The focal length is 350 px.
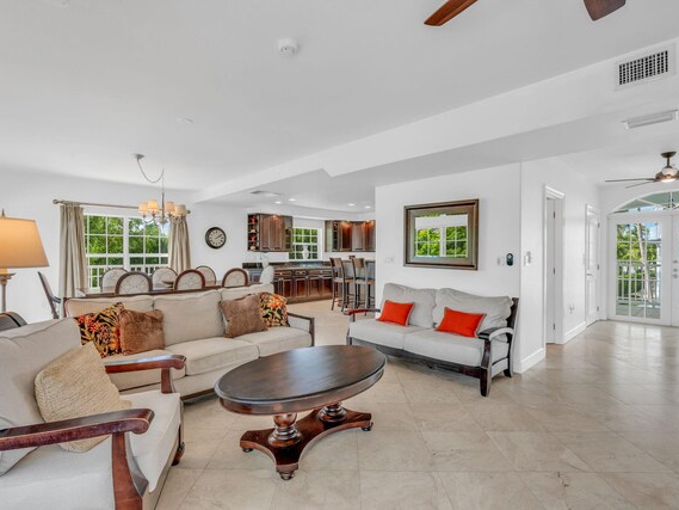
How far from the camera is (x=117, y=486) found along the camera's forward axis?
143 centimetres

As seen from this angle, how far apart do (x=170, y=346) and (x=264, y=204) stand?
19.0 feet

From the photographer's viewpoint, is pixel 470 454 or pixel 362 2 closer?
pixel 362 2

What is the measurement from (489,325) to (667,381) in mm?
1907

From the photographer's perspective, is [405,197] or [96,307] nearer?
[96,307]

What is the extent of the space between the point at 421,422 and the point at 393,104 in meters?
2.70

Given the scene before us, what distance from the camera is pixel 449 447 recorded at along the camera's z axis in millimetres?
2450

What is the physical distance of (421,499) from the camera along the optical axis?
1.94 meters

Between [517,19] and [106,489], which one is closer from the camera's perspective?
[106,489]

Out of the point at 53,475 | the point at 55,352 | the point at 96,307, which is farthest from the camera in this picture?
the point at 96,307

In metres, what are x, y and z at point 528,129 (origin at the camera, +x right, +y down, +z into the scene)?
(1.48, -0.98, 2.77)

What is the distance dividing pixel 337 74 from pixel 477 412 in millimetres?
2943

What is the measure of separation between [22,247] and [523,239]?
4.35 meters

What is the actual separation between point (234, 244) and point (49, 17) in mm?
6473

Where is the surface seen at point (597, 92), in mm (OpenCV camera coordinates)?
(1774, -1118, 2432)

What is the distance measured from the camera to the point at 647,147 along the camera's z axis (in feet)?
13.9

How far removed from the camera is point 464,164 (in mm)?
3865

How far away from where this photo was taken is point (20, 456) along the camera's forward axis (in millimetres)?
1467

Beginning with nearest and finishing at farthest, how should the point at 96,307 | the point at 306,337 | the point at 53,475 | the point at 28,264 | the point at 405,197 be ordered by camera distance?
the point at 53,475
the point at 28,264
the point at 96,307
the point at 306,337
the point at 405,197

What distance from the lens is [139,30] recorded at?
6.83 feet

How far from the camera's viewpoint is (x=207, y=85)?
2779mm

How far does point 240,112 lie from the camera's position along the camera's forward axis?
334cm

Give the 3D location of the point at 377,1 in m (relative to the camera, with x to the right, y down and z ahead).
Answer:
(0.20, -1.34, 1.86)
